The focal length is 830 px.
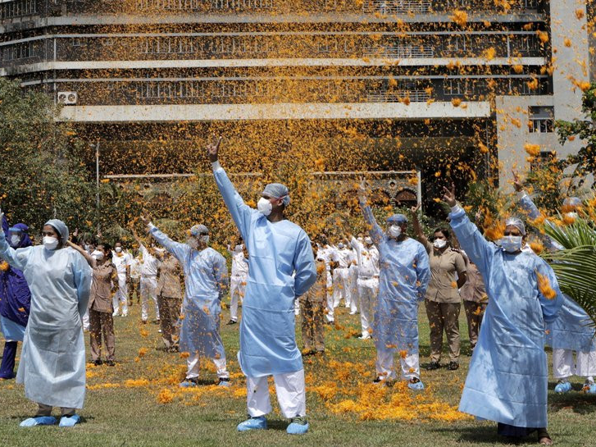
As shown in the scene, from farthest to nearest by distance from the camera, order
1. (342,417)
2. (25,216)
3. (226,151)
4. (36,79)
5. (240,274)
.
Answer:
(36,79)
(226,151)
(25,216)
(240,274)
(342,417)

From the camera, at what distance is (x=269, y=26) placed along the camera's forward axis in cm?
5464

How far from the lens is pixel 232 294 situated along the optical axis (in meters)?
21.5

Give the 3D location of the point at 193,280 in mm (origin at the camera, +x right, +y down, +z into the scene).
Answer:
(-1431, 788, 11456)

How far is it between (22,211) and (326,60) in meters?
23.1

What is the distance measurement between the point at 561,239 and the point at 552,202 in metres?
18.9

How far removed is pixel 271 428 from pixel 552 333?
4.41 meters

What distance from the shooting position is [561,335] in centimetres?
1045

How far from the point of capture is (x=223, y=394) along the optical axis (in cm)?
1043

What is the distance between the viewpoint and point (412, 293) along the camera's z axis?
1122cm

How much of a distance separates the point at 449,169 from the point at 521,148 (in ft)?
31.3

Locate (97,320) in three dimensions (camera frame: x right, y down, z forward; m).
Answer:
(-3.36, 1.62, 13.98)

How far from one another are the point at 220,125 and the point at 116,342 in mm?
38310

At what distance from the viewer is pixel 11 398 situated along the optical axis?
10.1m

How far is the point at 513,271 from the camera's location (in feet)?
25.0

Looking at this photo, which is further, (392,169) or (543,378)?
(392,169)

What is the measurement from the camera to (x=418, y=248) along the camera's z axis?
11250 millimetres

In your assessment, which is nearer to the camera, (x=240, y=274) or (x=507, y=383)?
(x=507, y=383)

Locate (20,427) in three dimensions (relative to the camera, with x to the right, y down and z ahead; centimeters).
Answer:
(-270, 199, 811)

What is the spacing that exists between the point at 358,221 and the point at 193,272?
2385cm

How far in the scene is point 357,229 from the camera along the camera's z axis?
37276 millimetres

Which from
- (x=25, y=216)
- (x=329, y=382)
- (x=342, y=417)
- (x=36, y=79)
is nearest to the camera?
(x=342, y=417)

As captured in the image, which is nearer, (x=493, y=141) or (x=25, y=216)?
(x=25, y=216)
